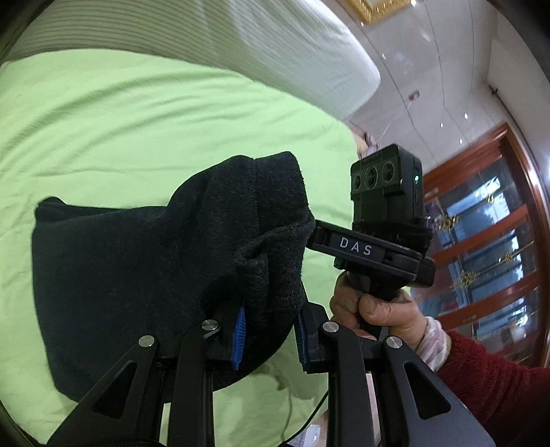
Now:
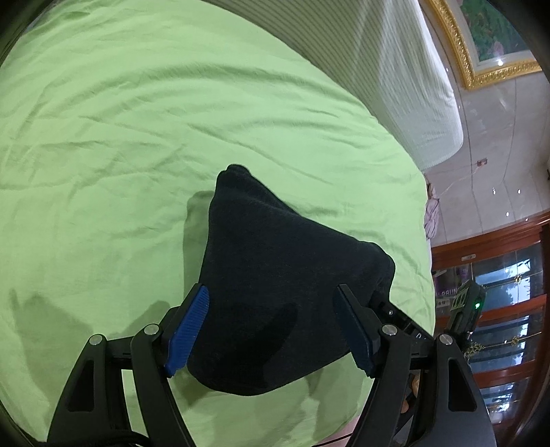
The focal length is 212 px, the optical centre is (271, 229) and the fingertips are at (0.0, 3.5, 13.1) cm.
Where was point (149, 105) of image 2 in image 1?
[9, 171]
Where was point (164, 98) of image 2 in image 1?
[19, 160]
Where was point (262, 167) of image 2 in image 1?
[100, 184]
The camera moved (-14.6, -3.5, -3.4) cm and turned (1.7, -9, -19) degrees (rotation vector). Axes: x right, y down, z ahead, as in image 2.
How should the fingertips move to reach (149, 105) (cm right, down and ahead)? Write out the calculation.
Same point in image 1: (9, 171)
Lens distortion: too large to triangulate
Depth by eye ≈ 17.9 cm
Right of the camera ≈ -13.8 cm
Down from the camera ≈ -14.1 cm
Offset = (right, down, depth) - fingertips = (-13.8, -14.1, 17.9) - (0.0, 3.5, 13.1) = (-13.8, -17.6, 4.8) cm
Would the fingertips close on that exact spot? no
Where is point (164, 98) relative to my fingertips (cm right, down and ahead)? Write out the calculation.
Same point in image 1: (19, 160)
Lens distortion: too large to triangulate
Depth by eye ≈ 19.2 cm
Right of the camera ≈ -12.6 cm
Down from the camera ≈ -15.6 cm
Offset = (right, down, depth) - fingertips = (-12.6, -15.6, 19.2) - (0.0, 3.5, 13.1) = (-12.6, -19.1, 6.1) cm
Would the fingertips close on that exact spot? no
